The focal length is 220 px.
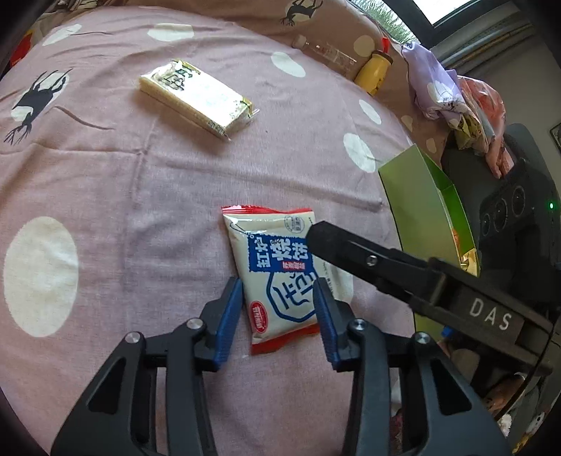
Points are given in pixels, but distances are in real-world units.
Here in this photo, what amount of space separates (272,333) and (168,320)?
0.201 feet

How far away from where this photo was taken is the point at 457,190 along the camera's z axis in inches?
26.29

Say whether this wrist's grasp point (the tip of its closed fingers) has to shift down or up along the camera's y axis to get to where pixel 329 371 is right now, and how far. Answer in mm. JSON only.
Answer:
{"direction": "down", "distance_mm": 71}

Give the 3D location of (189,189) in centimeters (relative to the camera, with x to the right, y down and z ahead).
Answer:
(-6.2, -2.7, 13.4)

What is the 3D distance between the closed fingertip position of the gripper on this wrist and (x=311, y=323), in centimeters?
3.6

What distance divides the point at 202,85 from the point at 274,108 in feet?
0.29

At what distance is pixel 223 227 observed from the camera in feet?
0.45

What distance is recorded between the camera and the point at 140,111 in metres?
0.13

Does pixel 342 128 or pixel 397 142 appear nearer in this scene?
pixel 342 128

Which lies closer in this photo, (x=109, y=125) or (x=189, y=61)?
(x=109, y=125)

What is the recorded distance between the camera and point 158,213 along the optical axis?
118 millimetres

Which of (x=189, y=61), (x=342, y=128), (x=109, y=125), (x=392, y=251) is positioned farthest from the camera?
(x=342, y=128)

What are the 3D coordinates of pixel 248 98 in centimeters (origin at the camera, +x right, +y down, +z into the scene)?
(-3.5, -14.0, 19.8)

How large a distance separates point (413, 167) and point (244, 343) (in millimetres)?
273

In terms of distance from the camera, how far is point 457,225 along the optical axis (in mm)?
321

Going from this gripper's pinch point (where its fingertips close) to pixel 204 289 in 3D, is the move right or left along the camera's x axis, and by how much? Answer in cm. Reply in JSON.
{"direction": "left", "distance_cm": 4.4}

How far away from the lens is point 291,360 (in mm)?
124

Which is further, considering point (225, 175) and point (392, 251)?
point (225, 175)

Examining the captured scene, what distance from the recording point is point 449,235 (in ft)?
0.61

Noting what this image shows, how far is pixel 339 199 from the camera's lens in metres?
0.21

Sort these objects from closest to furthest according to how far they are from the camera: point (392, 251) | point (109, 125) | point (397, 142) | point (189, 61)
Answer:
point (392, 251) < point (109, 125) < point (189, 61) < point (397, 142)

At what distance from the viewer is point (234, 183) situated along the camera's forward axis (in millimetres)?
155

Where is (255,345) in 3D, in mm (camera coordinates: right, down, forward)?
(-15, 71, 117)

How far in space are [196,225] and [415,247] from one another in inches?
9.48

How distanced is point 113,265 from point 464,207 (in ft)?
3.32

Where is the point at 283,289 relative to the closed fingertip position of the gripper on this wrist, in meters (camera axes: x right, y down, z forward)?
(0.001, 0.003, 0.000)

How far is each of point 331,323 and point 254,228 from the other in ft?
0.26
